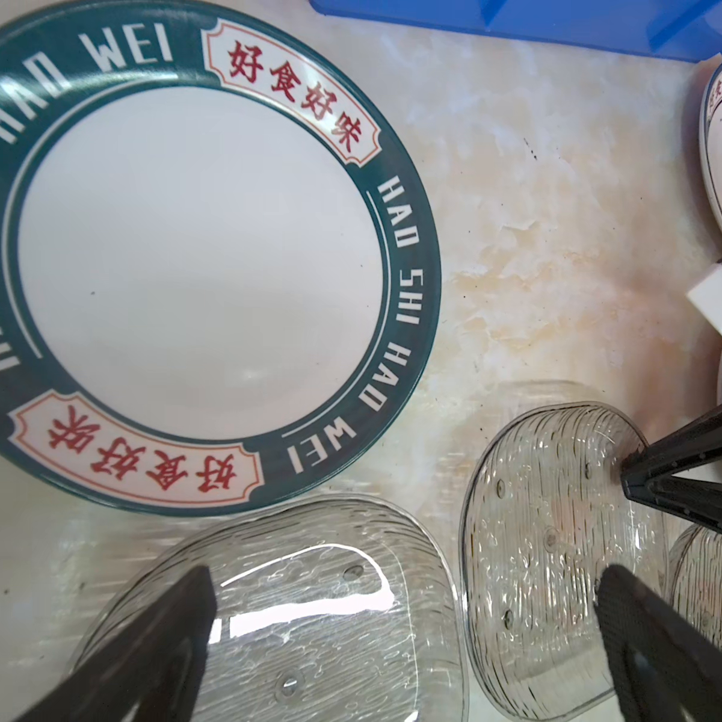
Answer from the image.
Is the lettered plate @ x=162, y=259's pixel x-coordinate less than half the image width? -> yes
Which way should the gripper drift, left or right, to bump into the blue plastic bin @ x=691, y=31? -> right
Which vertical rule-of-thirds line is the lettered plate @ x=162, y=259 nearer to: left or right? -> left
